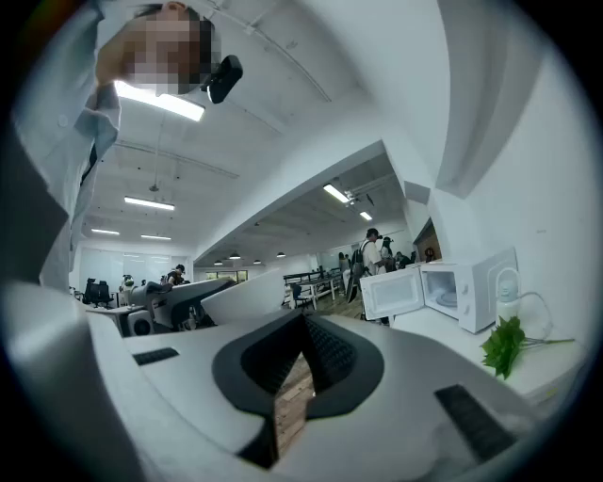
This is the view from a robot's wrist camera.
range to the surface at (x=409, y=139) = 0.772 meters.
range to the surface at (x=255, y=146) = 2.236 meters.
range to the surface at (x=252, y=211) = 2.234 meters.
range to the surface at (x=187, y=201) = 3.505 meters.
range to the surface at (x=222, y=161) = 2.419 meters.
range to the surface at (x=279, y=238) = 5.770 meters.
